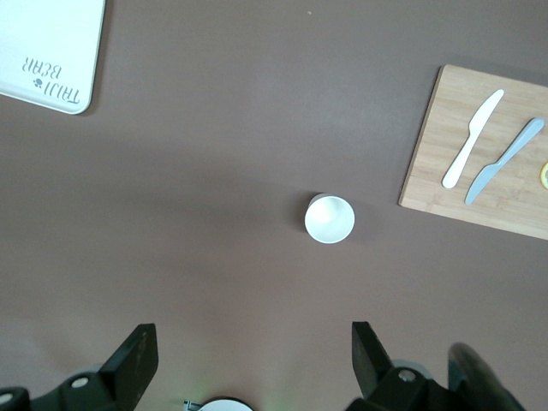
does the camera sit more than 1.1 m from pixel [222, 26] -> no
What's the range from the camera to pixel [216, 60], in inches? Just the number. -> 21.6
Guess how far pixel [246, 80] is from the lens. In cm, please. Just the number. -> 55.4
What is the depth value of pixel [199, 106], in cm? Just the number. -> 56.5
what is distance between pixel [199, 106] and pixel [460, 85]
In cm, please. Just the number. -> 43.2
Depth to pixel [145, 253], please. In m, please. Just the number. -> 0.624
